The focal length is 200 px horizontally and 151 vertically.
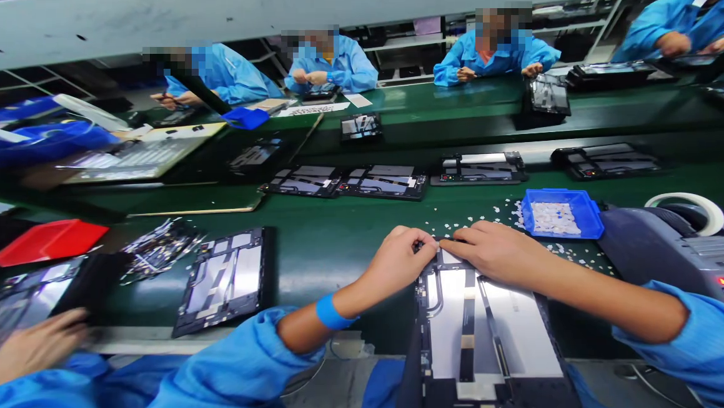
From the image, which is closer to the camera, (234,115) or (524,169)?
(524,169)

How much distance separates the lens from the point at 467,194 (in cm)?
46.8

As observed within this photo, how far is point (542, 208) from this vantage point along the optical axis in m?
0.362

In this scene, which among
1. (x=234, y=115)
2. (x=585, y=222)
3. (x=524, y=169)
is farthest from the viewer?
(x=234, y=115)

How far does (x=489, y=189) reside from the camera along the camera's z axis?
0.454 metres

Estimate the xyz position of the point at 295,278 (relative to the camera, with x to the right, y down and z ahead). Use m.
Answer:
(-0.132, 0.215, 0.505)

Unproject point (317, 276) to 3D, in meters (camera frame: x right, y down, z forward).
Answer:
(-0.086, 0.206, 0.484)

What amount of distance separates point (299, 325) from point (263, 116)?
1106 mm

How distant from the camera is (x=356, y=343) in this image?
14.35 inches

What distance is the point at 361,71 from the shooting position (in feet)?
3.473

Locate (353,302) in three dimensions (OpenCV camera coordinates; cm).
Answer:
(-0.7, 15.3, 25.0)

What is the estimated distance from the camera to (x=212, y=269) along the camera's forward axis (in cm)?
57.5

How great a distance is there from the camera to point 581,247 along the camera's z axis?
0.289 m

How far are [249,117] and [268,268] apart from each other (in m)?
0.883

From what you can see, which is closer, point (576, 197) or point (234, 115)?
point (576, 197)

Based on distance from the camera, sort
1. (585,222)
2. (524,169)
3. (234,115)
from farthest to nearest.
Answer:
(234,115), (524,169), (585,222)

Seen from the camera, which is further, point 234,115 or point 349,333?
point 234,115

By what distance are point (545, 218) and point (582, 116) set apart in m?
0.580

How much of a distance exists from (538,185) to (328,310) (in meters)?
0.566

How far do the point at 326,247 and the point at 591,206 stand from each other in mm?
591

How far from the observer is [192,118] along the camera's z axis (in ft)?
4.563

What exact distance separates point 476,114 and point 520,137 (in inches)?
10.02

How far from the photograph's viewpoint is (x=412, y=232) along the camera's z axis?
0.296m
